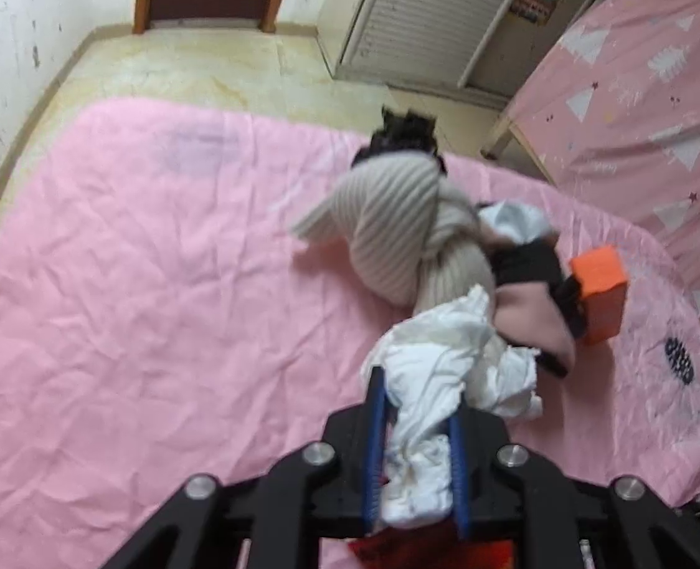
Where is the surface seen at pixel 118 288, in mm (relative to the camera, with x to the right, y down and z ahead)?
(-109, 1, 156)

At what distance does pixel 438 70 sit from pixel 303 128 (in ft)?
6.669

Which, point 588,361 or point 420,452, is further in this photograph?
point 588,361

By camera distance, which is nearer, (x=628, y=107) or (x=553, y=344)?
(x=553, y=344)

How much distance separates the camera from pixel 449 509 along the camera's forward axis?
0.270 ft

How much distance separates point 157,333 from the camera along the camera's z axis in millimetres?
152

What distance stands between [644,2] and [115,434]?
1856 mm

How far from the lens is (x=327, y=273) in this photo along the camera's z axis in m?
0.193

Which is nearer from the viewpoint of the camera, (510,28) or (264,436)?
(264,436)

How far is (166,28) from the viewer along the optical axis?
69.69 inches

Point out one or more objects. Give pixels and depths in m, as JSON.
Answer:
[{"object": "pink bedsheet", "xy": [128, 305], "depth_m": 0.154}, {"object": "white crumpled tissue", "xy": [439, 379], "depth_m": 0.099}]

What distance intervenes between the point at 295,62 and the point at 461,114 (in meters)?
0.980

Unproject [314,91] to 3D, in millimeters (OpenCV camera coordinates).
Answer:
(-202, -928, 1692)

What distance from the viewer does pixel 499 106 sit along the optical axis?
2157 mm

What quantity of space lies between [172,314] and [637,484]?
0.572ft

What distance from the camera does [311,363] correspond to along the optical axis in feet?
0.540

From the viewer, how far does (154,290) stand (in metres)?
0.161

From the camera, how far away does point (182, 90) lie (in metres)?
1.466
